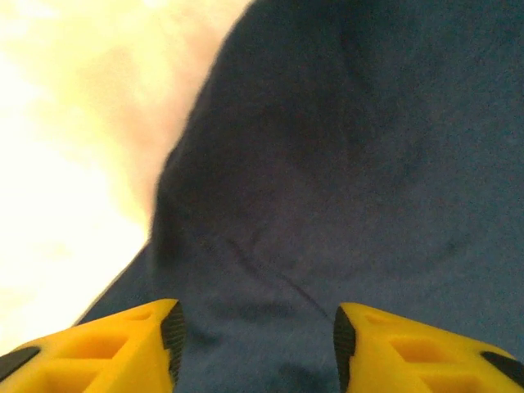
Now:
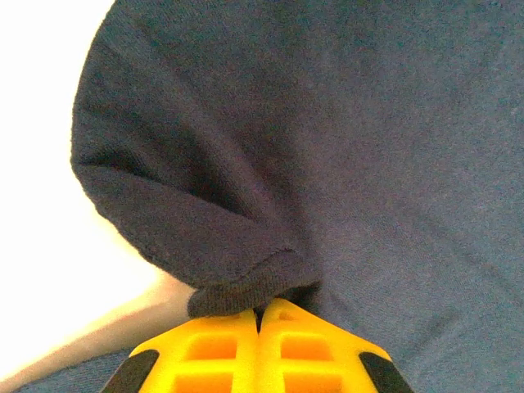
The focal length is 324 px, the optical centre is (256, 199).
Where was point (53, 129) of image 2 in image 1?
out of view
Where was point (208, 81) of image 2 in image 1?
out of view
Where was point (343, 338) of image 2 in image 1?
on the gripper
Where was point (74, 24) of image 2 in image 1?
out of view
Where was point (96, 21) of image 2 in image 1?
out of view
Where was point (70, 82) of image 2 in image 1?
out of view
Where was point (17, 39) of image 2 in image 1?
out of view
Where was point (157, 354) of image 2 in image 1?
on the gripper
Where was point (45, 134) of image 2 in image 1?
out of view
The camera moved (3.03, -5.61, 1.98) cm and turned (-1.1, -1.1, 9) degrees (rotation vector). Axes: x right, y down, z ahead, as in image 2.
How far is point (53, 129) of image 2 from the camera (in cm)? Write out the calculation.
Match in image 1: out of view, so can't triangulate
Estimated depth ≈ 8.7 cm
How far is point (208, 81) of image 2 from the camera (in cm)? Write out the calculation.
Match in image 1: out of view, so can't triangulate
Estimated depth ≈ 9.0 cm
